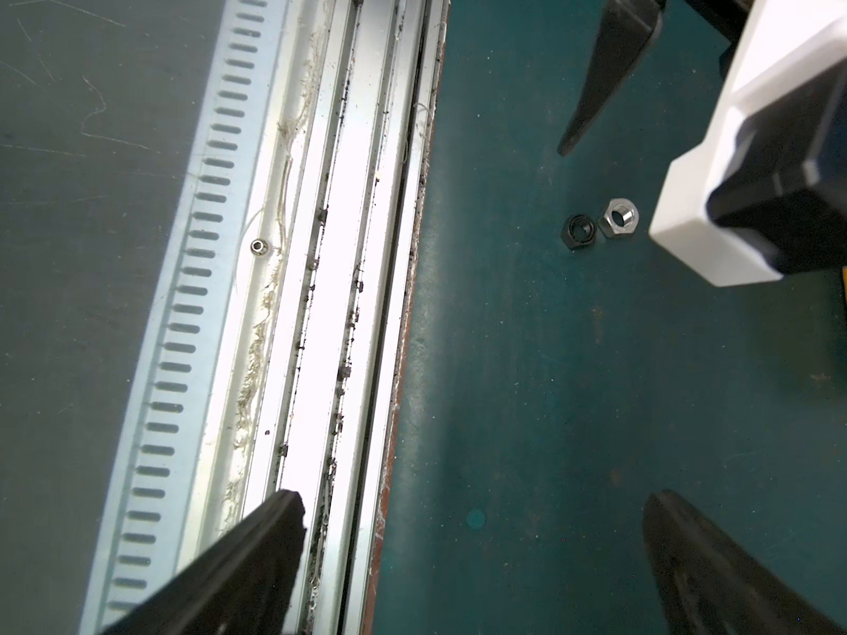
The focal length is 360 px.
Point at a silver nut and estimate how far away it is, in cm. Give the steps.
Location: (618, 223)
Opposite edges: (608, 238), (631, 201)
Apparent size = sqrt((631 - 608)^2 + (238 - 201)^2) = 44 px
Real size ≈ 3.3 cm
Depth = focal length * real size / apparent size = 360 * 3.3 / 44 = 27.0 cm
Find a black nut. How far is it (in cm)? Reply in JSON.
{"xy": [579, 228], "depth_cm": 25.8}
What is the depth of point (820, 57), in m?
0.08
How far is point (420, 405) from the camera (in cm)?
23.1
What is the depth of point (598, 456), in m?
0.24
